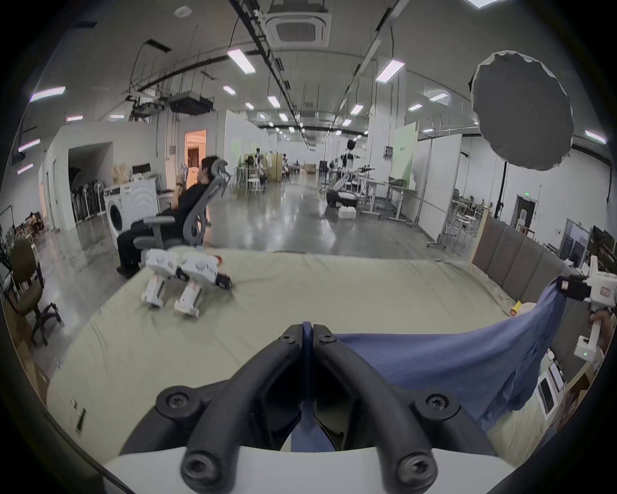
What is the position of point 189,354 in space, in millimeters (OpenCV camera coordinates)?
(-328, 294, 373)

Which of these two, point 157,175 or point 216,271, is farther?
point 157,175

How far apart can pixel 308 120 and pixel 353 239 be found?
628.1 cm

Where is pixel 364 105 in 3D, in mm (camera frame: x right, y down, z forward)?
(2002, -5107, 5052)

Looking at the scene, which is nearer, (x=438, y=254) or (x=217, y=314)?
(x=217, y=314)

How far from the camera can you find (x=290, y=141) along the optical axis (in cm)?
638.6

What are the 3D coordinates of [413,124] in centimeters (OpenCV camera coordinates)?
(207.0, -243.9, 269.1)

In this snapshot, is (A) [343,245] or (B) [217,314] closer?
(B) [217,314]

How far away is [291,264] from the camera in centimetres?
84.3

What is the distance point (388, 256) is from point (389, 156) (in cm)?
435.6

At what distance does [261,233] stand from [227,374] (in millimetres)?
2275

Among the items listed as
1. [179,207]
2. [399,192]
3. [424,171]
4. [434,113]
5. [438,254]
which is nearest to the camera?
[179,207]

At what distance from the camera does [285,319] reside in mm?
543

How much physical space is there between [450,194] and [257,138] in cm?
691.0

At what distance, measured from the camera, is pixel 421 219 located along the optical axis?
9.926ft

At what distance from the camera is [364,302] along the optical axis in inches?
25.00

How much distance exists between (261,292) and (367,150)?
584.9cm

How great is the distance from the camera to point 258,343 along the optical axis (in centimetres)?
44.9

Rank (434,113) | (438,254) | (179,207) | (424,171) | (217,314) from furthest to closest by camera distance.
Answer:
(434,113)
(424,171)
(438,254)
(179,207)
(217,314)

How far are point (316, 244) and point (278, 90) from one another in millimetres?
6456

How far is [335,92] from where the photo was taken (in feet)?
17.301

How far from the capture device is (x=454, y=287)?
71.0 cm

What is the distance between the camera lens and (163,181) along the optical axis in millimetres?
5063
